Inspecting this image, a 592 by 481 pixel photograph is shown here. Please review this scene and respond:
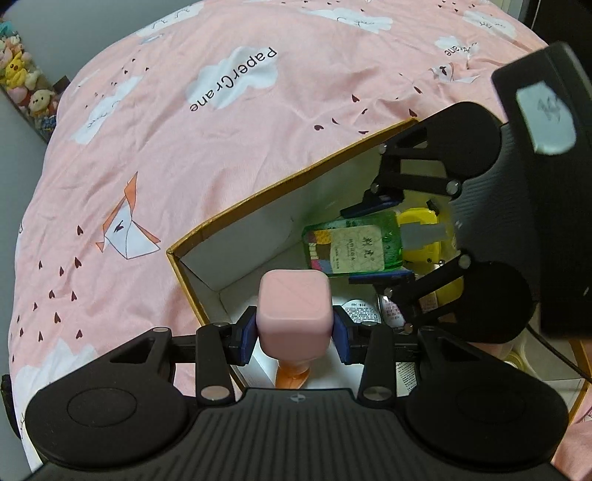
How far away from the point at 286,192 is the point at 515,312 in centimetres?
15.3

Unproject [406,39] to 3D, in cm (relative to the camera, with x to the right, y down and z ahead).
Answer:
(23.9, -45.2, 44.3)

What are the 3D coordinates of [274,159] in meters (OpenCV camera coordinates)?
(-0.025, -0.097, 0.299)

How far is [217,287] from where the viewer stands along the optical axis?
0.780 ft

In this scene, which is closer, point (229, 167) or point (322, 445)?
point (322, 445)

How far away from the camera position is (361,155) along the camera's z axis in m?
0.20

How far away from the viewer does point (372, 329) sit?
10.5 cm

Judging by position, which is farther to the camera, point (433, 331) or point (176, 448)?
point (433, 331)

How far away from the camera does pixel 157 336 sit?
3.51 inches

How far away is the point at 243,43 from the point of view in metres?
0.38

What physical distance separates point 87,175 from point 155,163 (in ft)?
0.47

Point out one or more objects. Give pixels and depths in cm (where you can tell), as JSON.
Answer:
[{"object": "orange bottle", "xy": [292, 376]}, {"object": "open cardboard box", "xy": [259, 195], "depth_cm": 16.4}, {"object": "green bottle", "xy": [351, 244], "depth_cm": 21.2}, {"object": "pink bedsheet", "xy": [185, 148], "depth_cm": 34.8}]

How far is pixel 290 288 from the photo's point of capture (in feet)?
0.48

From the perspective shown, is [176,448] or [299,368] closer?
[176,448]

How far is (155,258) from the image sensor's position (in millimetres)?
271

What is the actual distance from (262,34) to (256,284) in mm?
422

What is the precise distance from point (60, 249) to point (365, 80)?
531mm

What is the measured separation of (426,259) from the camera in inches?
9.35
